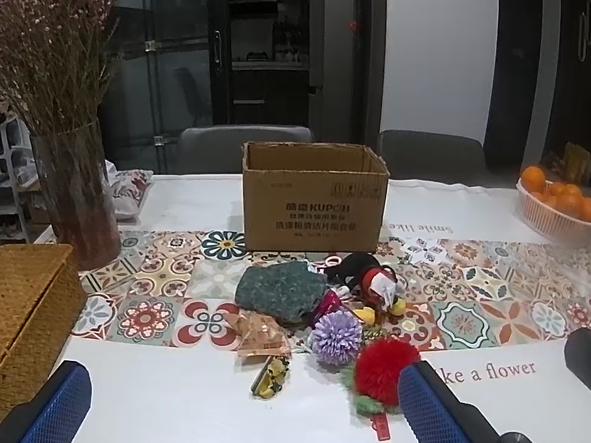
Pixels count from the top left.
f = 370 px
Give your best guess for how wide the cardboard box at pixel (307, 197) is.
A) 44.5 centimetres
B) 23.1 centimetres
B)
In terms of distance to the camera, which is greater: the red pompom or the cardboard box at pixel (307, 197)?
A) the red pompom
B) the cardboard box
B)
